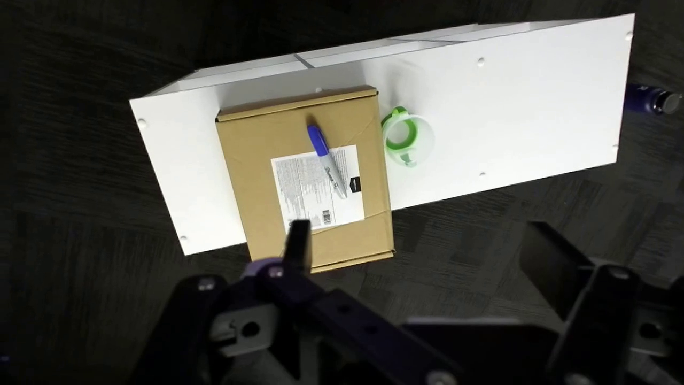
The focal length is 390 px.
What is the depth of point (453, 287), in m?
1.659
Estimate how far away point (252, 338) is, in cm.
11.5
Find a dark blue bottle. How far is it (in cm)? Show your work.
Pixel: (650, 100)
Edges: (651, 113), (654, 86)
Span in pixels = √((654 − 651)² + (113 − 86)²) = 27 px
True span ≈ 8.8 cm
Distance from the camera = focal length × true span / span in pixels = 390 × 8.8 / 27 = 127.1 cm
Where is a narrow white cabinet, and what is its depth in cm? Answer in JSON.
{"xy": [534, 102], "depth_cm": 75.3}
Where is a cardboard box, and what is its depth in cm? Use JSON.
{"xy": [256, 160], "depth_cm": 61.7}
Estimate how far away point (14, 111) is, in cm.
116.5
